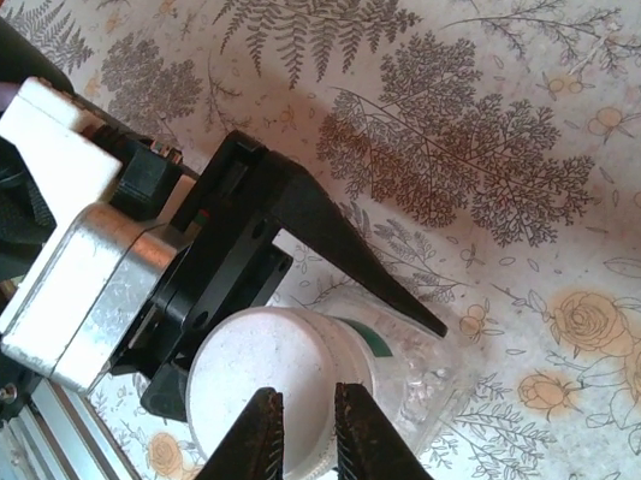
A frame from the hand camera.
Find the depth of the spot at pixel x=105, y=42.
[a] 15.8 inches
[b] 27.4 inches
a
Given the spot at pixel x=196, y=430 and the spot at pixel x=606, y=332, return the one closer to the camera.
[a] the spot at pixel x=196, y=430
[b] the spot at pixel x=606, y=332
a
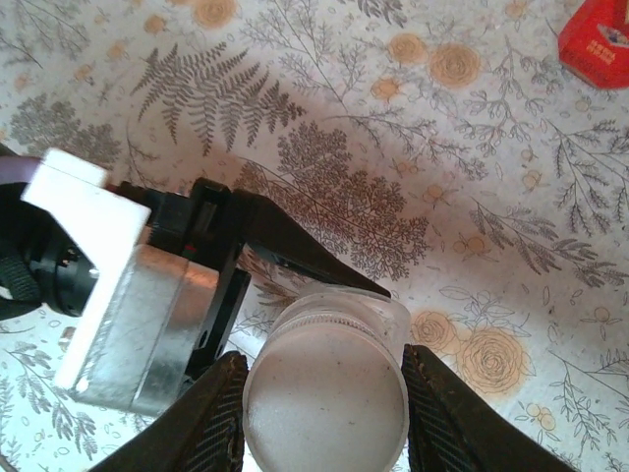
Find the depth of the spot at pixel x=561, y=151.
[a] 22.2 inches
[b] 10.7 inches
[c] 46.2 inches
[d] 96.1 inches
b
Given the spot at pixel x=104, y=332 and the spot at pixel x=604, y=389, return the one closer to the camera.
[a] the spot at pixel x=604, y=389
[b] the spot at pixel x=104, y=332
b
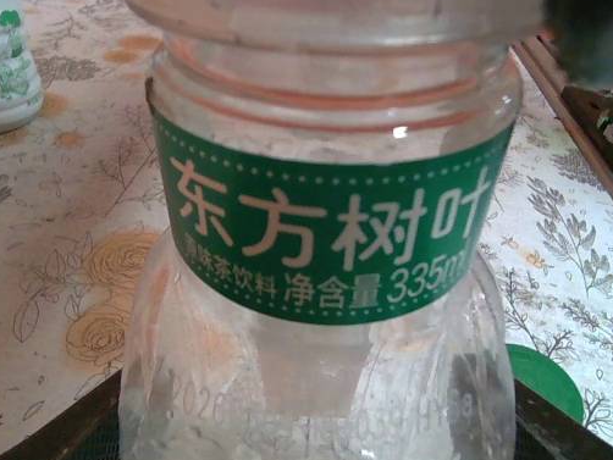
Find the depth of the spot at pixel x=585, y=414.
[a] 3.3 inches
[b] 7.2 inches
b
Given the spot at pixel x=561, y=81 and the spot at pixel x=90, y=265, return the one closer to the camera.
[a] the spot at pixel x=561, y=81
[b] the spot at pixel x=90, y=265
b
